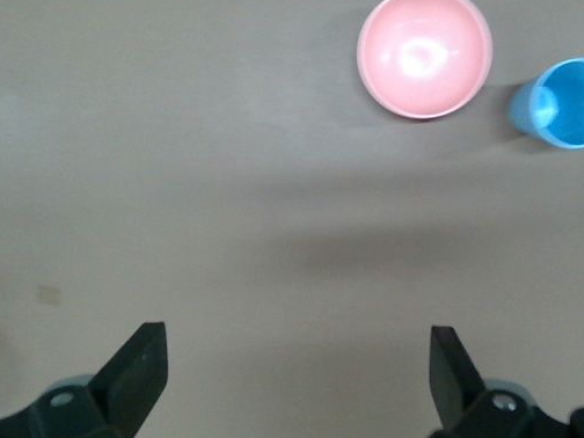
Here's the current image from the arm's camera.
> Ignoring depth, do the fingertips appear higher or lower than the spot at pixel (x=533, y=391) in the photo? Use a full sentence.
In the photo, the fingertips appear higher than the spot at pixel (x=533, y=391).
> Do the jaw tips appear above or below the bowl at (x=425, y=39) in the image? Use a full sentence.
In the image, the jaw tips are below the bowl at (x=425, y=39).
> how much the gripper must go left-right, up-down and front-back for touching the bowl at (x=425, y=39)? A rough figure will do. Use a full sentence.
In the end effector's own frame, reaching the bowl takes a move of 12 centimetres to the right, 17 centimetres up and 36 centimetres forward.
